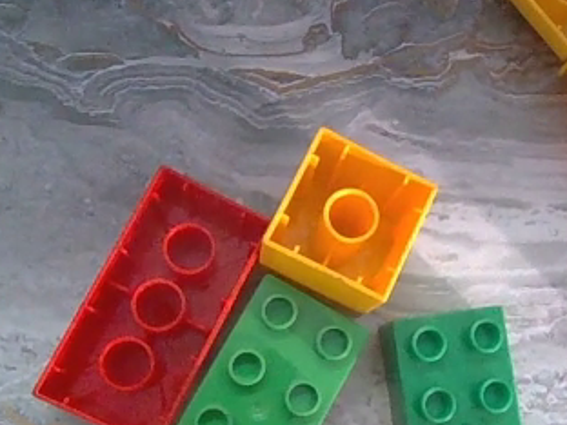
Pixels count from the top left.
> Does the spot at (467, 129) fall at a range of less than 400 millimetres from the camera?
yes
> The spot at (89, 109) is how far from the camera?
about 215 millimetres
> Looking at this photo, what's the depth of the spot at (444, 26)?
about 229 millimetres
> What's the depth of the spot at (60, 293) in this frame?
about 202 millimetres
